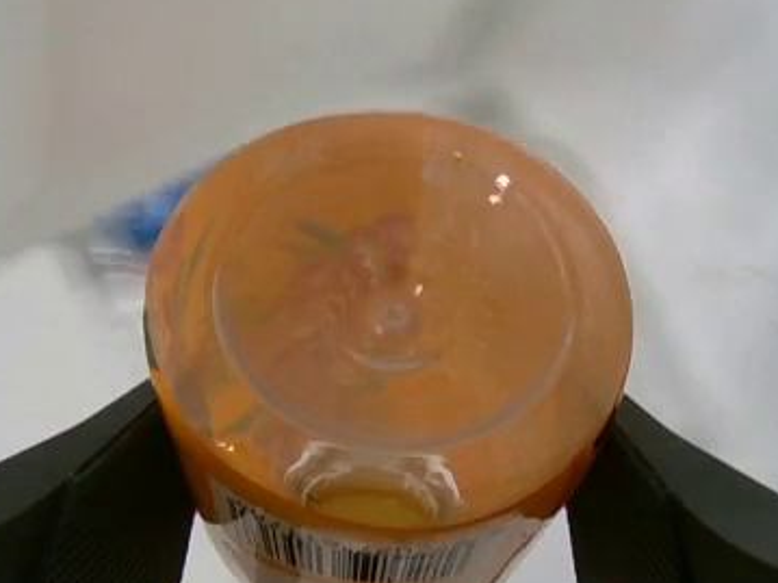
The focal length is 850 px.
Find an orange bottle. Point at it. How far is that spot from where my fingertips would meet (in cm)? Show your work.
Where the fingertips would meet: pixel (387, 372), depth ≈ 14.9 cm
Orange bottle: pixel (391, 334), depth ≈ 10.4 cm
Forward = object depth − fingertip depth = 10.4 − 14.9 = -4.5 cm
Right of the fingertips ≈ 0.2 cm
Down from the fingertips ≈ -1.0 cm
Distance = √(forward² + right² + down²) = √((-4.5)² + 0.2² + (-1.0)²) = 4.6 cm
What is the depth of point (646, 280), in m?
0.415
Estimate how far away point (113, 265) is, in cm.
51.4
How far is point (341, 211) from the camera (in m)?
0.112
